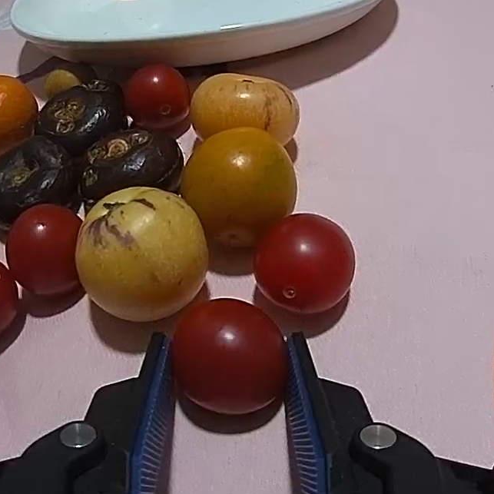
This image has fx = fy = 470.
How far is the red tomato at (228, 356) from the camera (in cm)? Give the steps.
True size ≈ 3.0 cm
Opposite edges: (228, 298), (228, 416)
Size in pixels = 416 − 298 = 118 px
Depth = focal length × true size / size in pixels = 470 × 3.0 / 118 = 11.9 cm
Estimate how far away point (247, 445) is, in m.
0.12
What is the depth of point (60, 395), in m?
0.13
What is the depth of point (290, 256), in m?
0.13
